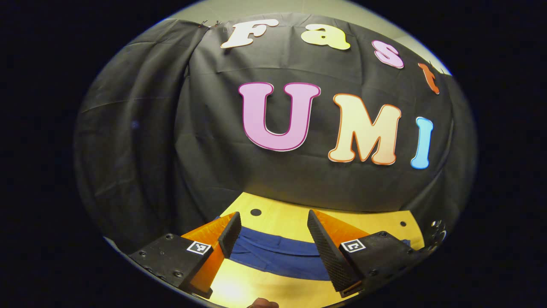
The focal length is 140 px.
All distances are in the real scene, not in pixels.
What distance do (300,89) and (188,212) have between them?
3.345 feet

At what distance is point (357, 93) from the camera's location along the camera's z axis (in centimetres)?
37.7

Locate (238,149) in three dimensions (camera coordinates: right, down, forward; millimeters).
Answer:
(-153, -34, 583)

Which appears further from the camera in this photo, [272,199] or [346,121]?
[272,199]

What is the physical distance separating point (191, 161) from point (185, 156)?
51 millimetres

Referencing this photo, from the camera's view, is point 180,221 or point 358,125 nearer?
point 358,125

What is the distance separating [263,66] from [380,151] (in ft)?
1.951

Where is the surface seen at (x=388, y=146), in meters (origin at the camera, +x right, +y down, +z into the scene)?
(0.449, -0.047, 0.392)

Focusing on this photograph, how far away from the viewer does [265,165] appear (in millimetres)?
571

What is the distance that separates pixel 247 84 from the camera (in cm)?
46.8

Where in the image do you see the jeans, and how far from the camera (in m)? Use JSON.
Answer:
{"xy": [277, 256], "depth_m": 0.339}

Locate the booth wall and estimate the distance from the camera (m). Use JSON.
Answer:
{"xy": [170, 141], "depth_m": 0.589}

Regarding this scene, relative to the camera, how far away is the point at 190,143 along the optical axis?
0.640 metres

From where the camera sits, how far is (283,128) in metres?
0.483

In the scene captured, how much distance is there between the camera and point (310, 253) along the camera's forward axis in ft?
1.148

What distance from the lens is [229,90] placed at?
0.500 meters

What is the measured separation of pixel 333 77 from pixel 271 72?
0.238 metres

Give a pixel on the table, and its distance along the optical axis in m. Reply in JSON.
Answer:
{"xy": [282, 220], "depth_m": 0.527}

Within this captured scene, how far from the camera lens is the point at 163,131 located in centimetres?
52.5
